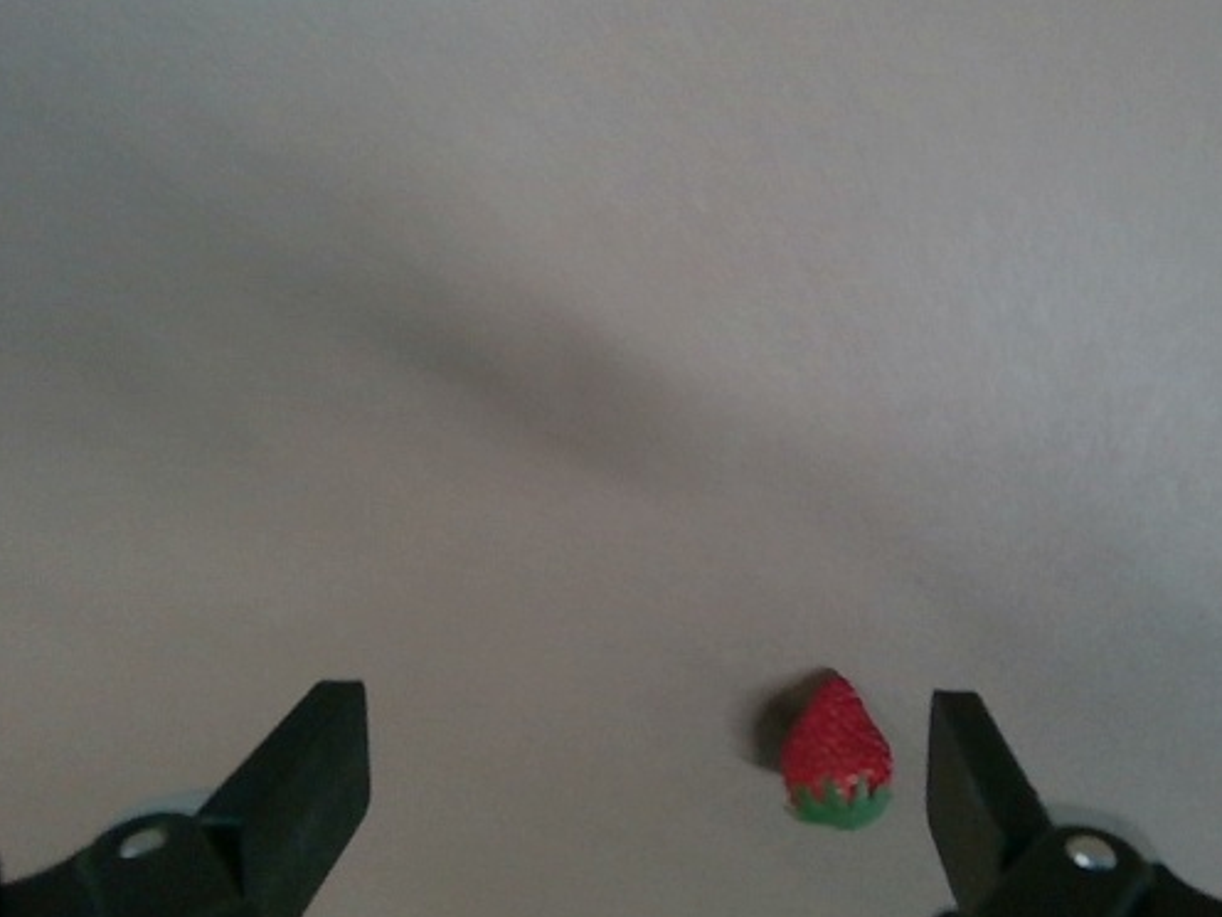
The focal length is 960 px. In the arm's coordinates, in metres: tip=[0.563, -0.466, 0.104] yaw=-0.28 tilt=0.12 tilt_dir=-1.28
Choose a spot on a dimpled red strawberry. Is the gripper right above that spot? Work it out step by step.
Dimpled red strawberry: at (836, 760)
Spot straight below the gripper: (648, 545)
Gap right in the image ≈ 0.049 m
Gap up in the image ≈ -0.058 m
Image right, in the arm's axes = (cos(yaw), sin(yaw)) = (cos(-0.28), sin(-0.28)) = (0.961, -0.276)
Image up, in the arm's axes = (-sin(yaw), cos(yaw)) = (0.276, 0.961)
Move = gap right * image right + gap up * image up = 0.049 * (0.961, -0.276) + (-0.058) * (0.276, 0.961) = (0.031, -0.069) m
New position = tip + move = (0.563, -0.466) + (0.031, -0.069) = (0.594, -0.535) m
Distance to move = sqrt(0.031^2 + (-0.069)^2) = 0.076 m
Lined up (within 0.02 m)? 0.076 >= 0.02, so no
